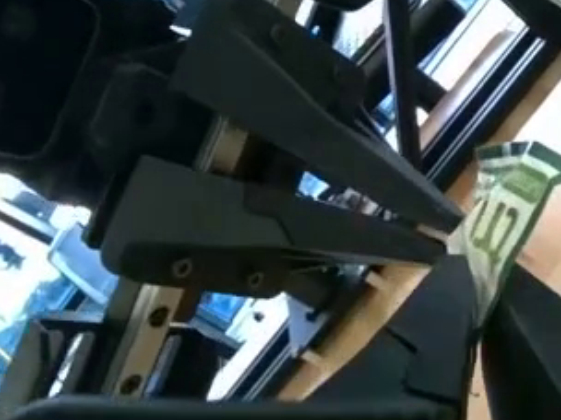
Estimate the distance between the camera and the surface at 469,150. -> Depth: 23 inches.
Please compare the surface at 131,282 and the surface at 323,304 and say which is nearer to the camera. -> The surface at 131,282 is closer.
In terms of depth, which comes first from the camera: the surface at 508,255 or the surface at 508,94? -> The surface at 508,255 is nearer.
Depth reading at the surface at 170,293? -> 7 inches from the camera.
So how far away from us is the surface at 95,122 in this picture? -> 7 inches from the camera.
